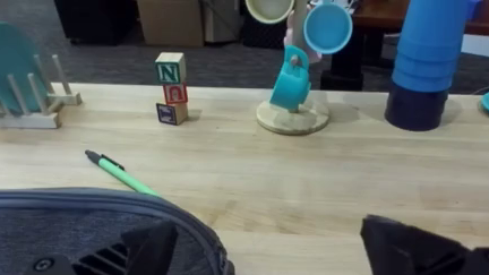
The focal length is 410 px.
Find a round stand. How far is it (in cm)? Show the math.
Position in the image: (298, 123)
Endpoints: (257, 119), (329, 115)
Apparent span = √((329 - 257)² + (119 - 115)²) = 72 px
True span ≈ 9.7 cm
Depth = focal length · true span / apparent span = 410 · 9.7 / 72 = 55.2 cm
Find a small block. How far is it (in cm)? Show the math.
Position in the image: (172, 60)
Endpoints: (155, 67), (185, 67)
Apparent span = 185 - 155 = 30 px
True span ≈ 3.6 cm
Depth = focal length · true span / apparent span = 410 · 3.6 / 30 = 49.2 cm
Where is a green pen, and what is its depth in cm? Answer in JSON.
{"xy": [104, 162], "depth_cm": 48.1}
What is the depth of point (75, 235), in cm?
29.9
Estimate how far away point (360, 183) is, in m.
0.46
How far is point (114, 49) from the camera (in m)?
3.17
